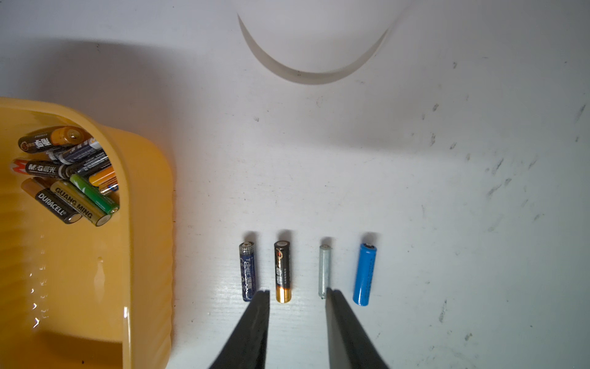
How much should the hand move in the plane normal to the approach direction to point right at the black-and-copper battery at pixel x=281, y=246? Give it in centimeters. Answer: Left 1.2 centimeters and down 3.8 centimeters.
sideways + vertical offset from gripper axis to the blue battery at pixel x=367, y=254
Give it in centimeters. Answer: Right 6.1 centimeters and down 4.2 centimeters.
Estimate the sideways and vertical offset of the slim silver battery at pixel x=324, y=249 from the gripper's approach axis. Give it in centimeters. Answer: Right 2.6 centimeters and down 4.2 centimeters.
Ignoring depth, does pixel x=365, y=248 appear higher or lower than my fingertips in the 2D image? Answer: Higher.
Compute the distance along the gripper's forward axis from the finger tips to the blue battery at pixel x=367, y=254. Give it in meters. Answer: 0.071 meters.
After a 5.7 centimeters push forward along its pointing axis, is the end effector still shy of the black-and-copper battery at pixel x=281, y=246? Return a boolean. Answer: True
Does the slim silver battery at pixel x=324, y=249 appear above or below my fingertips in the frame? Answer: Above.
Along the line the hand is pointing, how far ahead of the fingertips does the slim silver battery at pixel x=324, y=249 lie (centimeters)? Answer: 7.7 centimeters.
